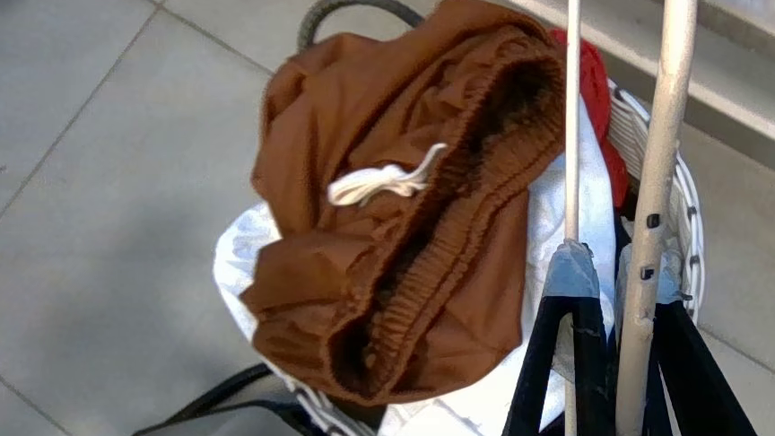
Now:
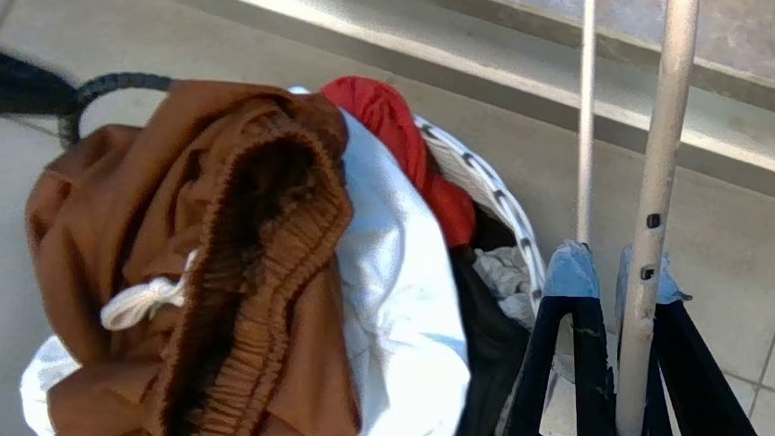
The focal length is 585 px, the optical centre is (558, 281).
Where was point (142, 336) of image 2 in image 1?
[352, 217]
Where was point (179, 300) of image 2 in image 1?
[408, 186]
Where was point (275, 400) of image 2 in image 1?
[455, 299]
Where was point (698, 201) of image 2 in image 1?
out of view
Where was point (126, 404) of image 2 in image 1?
[329, 272]
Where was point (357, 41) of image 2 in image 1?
[524, 12]
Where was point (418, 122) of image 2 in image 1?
[609, 84]
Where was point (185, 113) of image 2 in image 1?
[453, 23]
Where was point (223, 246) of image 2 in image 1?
[464, 144]
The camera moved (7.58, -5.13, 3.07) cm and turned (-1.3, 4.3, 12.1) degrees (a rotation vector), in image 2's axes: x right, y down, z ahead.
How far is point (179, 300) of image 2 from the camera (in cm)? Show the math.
Same point in image 1: (408, 186)
Lens distortion: small
Corrected for the turn = (408, 186) rotated by (1.3, -4.3, -12.1) degrees = (341, 209)
Parallax in x = 341 - 179 = 162 px
Pixels from centre = 341 - 558 = -217 px
Depth = (focal length * move right - pixels from centre * move ahead) / parallax = (585 * 7.58 - (-217) * 3.07) / 162 = (4434.3 - (-666.19)) / 162 = 5100.49 / 162 = 31.5 cm
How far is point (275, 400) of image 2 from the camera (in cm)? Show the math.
Same point in image 1: (455, 299)
Lens distortion: small
Corrected for the turn = (455, 299) rotated by (1.3, -4.3, -12.1) degrees = (414, 312)
Parallax in x = 414 - 275 = 139 px
Pixels from centre = 414 - 558 = -144 px
Depth = (focal length * move right - pixels from centre * move ahead) / parallax = (585 * 7.58 - (-144) * 3.07) / 139 = (4434.3 - (-442.08)) / 139 = 4876.38 / 139 = 35.1 cm
